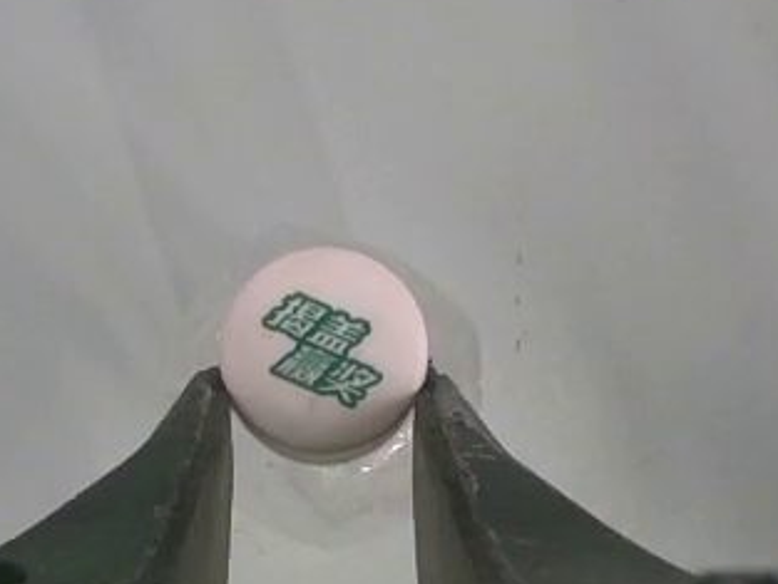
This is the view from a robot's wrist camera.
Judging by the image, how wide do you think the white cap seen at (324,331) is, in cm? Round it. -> 3 cm wide.
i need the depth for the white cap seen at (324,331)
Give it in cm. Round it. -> The camera is 13 cm from the white cap seen at (324,331).
